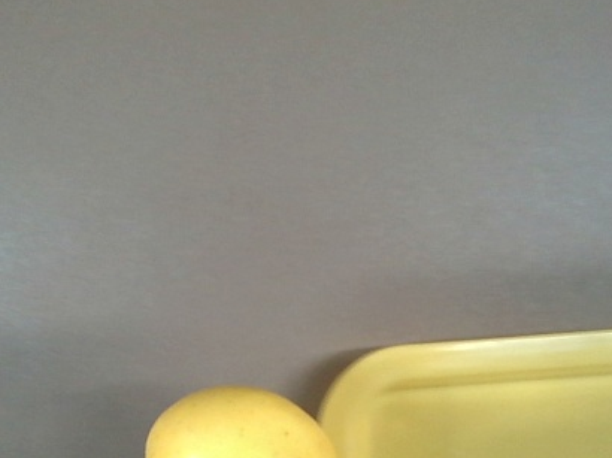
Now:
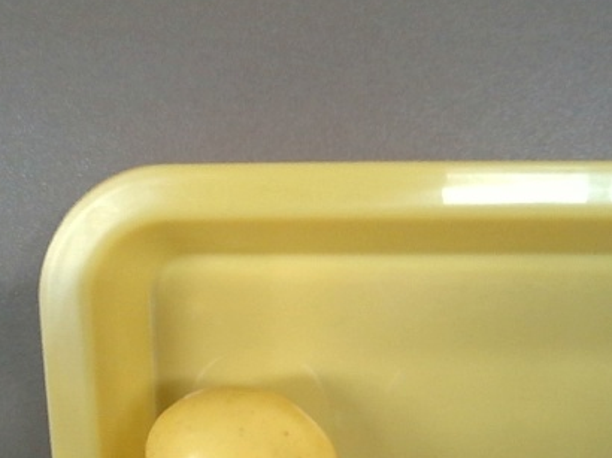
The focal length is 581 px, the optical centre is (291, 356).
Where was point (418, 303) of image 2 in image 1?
[565, 418]
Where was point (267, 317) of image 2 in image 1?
[458, 435]
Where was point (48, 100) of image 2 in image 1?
[294, 292]
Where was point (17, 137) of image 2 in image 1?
[270, 319]
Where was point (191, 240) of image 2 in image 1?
[404, 386]
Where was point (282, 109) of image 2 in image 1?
[464, 291]
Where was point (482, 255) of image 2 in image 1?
[607, 380]
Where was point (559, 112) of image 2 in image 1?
out of view
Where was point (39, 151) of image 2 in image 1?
[287, 328]
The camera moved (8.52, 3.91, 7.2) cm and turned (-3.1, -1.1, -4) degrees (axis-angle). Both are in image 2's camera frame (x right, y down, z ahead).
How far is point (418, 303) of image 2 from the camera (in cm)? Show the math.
Match in image 1: (565, 418)
Lens distortion: small
Corrected for the turn = (565, 418) rotated by (3.1, 1.1, 4) degrees = (573, 406)
Shift in x = 573 - 418 = 155 px
Pixels from centre = 573 - 291 = 282 px
Depth = (focal length * move right - pixels from centre * move ahead) / shift = (581 * 8.52 - 282 * 7.2) / 155 = (4950.12 - 2030.4) / 155 = 2919.72 / 155 = 18.8 cm
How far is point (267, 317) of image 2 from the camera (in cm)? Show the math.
Match in image 1: (458, 435)
Lens distortion: small
Corrected for the turn = (458, 435) rotated by (3.1, 1.1, 4) degrees = (464, 415)
Shift in x = 464 - 267 = 197 px
Pixels from centre = 464 - 291 = 173 px
Depth = (focal length * move right - pixels from centre * move ahead) / shift = (581 * 8.52 - 173 * 7.2) / 197 = (4950.12 - 1245.6) / 197 = 3704.52 / 197 = 18.8 cm
